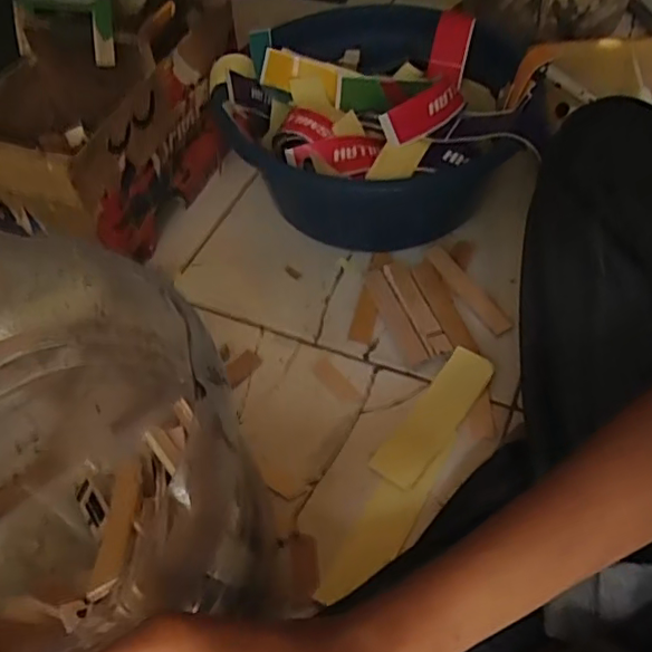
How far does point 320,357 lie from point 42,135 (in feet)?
1.43

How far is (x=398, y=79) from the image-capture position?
781mm

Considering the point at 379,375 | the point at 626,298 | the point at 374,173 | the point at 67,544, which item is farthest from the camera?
the point at 374,173

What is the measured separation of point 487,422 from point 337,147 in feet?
1.12

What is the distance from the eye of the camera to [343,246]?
0.75 metres

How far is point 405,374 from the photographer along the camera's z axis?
650 mm

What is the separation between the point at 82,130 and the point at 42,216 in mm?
153

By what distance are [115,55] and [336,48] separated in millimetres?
279

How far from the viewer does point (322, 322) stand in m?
0.70

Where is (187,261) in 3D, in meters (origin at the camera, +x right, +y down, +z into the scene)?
(-0.169, -0.078, 0.797)

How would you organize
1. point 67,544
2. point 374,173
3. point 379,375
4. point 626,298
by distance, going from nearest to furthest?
point 626,298 → point 67,544 → point 379,375 → point 374,173

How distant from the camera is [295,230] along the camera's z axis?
779 millimetres

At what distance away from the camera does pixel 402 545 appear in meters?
0.54

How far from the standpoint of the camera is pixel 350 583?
52.4 centimetres

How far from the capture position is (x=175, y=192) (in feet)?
2.64

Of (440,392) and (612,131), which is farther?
(440,392)

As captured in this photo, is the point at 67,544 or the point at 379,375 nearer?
the point at 67,544

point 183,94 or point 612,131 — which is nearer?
point 612,131

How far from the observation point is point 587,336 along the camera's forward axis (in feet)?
1.67

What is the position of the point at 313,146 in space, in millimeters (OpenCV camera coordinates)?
(-14, -198, 720)

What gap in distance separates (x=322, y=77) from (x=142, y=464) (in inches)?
19.50

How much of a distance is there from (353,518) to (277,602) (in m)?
0.09

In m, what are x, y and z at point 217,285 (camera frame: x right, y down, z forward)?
(-0.121, -0.045, 0.729)
